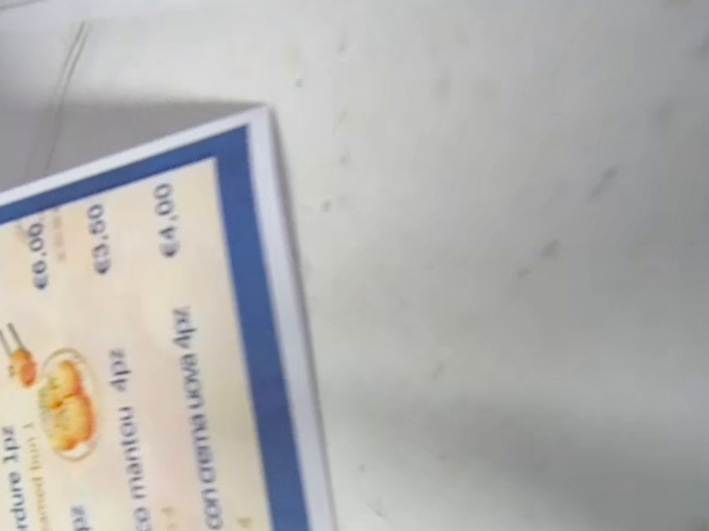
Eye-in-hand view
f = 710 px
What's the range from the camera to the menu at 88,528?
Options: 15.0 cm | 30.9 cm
15.0 cm
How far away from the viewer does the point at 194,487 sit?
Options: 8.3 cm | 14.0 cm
14.0 cm
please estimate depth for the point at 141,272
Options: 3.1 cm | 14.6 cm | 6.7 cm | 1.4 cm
14.6 cm
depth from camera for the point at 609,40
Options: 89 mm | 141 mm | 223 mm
89 mm
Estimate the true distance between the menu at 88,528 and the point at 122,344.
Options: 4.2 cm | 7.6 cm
4.2 cm
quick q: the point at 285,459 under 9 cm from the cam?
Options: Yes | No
No
